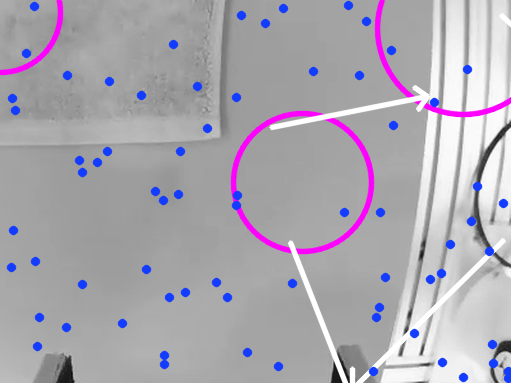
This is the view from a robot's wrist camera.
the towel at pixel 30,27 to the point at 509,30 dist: 18.9 inches
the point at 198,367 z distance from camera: 14.4 inches
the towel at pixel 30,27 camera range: 11.3 inches
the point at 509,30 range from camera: 17.9 inches
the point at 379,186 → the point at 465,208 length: 8.7 inches
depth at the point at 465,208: 19.6 inches
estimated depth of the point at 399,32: 12.2 inches
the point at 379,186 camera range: 13.3 inches
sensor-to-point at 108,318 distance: 13.7 inches
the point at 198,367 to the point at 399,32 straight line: 12.0 inches
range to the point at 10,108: 11.8 inches
